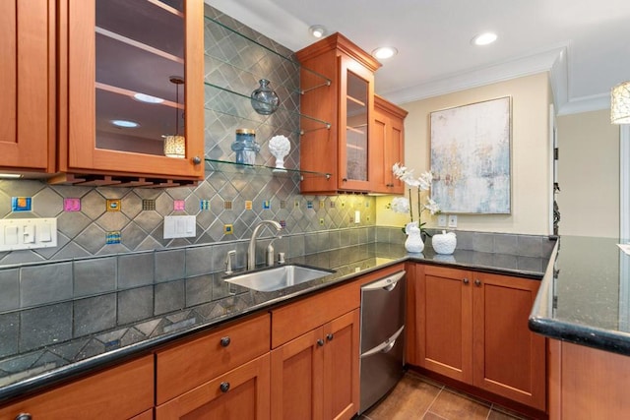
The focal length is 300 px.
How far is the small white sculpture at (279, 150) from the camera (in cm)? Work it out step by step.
Endpoints: (274, 135), (284, 169)
Real size ~ 22.0 cm
Apparent size = sqrt((284 - 274)**2 + (169 - 135)**2) = 35 px
Distance from the camera = focal length * real size / apparent size = 300 * 22.0 / 35 = 188.6 cm
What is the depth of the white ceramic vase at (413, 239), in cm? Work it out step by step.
Endpoints: (414, 221), (414, 253)
Real size ~ 26.5 cm
Apparent size = 253 - 221 = 32 px
Distance from the camera = focal length * real size / apparent size = 300 * 26.5 / 32 = 248.4 cm
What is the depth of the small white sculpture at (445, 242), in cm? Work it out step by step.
Endpoints: (431, 242), (456, 242)
Real size ~ 20.1 cm
Apparent size = 456 - 431 = 25 px
Distance from the camera = focal length * real size / apparent size = 300 * 20.1 / 25 = 241.2 cm
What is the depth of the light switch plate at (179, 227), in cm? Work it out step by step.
Endpoints: (163, 227), (196, 227)
Real size ~ 17.0 cm
Apparent size = 196 - 163 = 33 px
Distance from the camera = focal length * real size / apparent size = 300 * 17.0 / 33 = 154.5 cm
